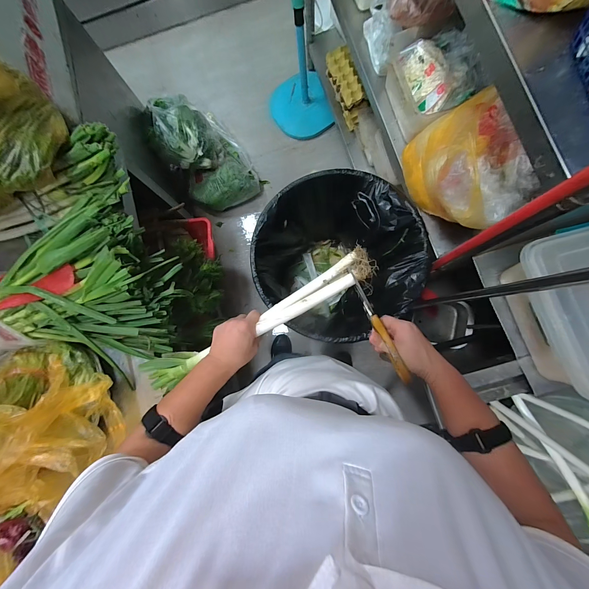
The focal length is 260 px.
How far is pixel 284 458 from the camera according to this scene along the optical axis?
0.205m

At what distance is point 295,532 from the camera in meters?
0.160

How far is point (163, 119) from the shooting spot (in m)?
1.234

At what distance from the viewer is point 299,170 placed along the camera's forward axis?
5.243 feet

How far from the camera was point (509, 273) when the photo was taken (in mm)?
611

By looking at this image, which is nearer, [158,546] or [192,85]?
[158,546]

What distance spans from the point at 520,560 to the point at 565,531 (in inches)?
8.24

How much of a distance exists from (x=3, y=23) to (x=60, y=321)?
69.9 centimetres

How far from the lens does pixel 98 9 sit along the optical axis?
4.915 ft

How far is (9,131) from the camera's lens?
0.542 metres

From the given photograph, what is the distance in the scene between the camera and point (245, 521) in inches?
6.49

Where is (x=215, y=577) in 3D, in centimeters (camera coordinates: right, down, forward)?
(-4.2, 15.2, 14.0)

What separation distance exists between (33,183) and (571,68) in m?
1.049

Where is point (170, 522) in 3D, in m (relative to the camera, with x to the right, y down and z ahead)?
(-0.075, 0.138, 0.158)

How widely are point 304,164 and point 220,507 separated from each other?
1.710 m

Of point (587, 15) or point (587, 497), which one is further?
point (587, 497)

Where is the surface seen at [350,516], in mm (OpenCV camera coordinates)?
(35, 140, 165)

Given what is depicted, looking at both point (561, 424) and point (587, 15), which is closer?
point (587, 15)

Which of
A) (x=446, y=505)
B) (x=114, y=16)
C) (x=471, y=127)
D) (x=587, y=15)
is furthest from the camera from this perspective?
(x=114, y=16)

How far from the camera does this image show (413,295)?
0.685 meters

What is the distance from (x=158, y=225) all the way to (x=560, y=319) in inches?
49.93

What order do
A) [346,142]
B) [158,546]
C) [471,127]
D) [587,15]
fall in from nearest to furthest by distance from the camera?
[158,546] < [587,15] < [471,127] < [346,142]

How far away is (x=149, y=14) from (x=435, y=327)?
260.0 centimetres
